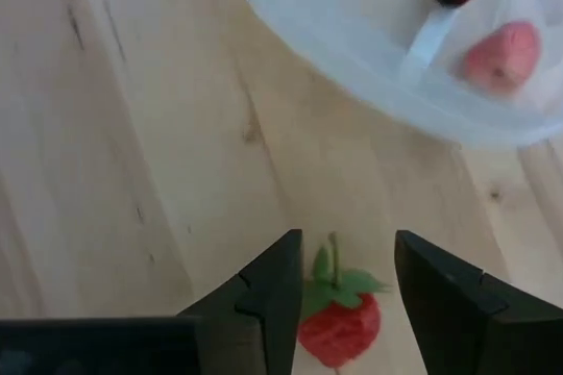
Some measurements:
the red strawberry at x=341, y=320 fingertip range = 0.03 meters.
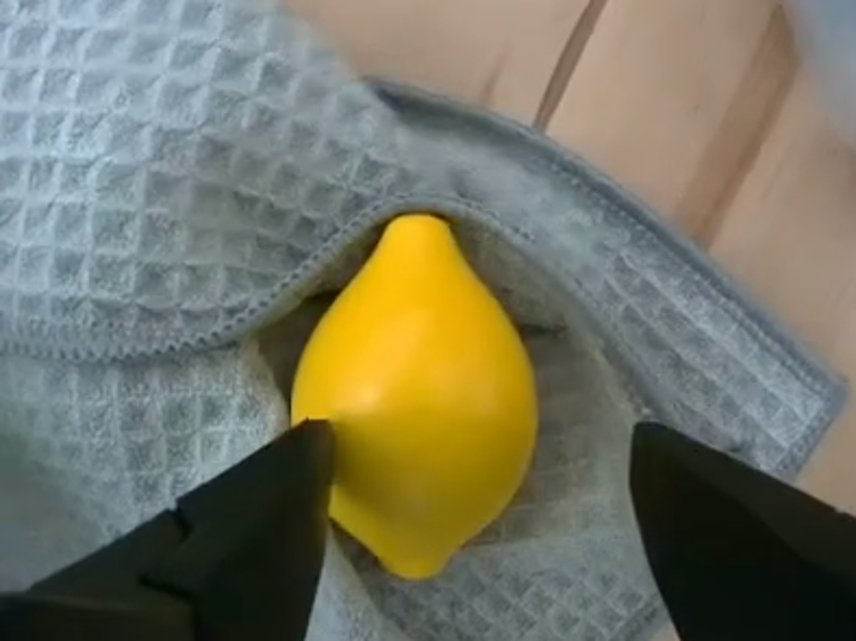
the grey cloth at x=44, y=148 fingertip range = 0.09 meters.
